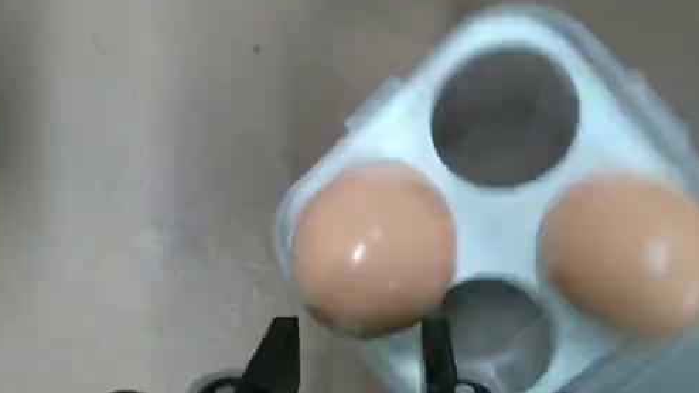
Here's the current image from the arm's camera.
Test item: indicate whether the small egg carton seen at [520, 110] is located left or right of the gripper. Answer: right
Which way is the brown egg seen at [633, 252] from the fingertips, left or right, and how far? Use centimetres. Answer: right 6.4 cm
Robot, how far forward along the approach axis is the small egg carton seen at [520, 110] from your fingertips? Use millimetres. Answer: 29 mm
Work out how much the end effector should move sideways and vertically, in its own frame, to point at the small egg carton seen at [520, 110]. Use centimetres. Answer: right 4.9 cm, then up 6.8 cm
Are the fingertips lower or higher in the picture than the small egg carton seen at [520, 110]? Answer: lower
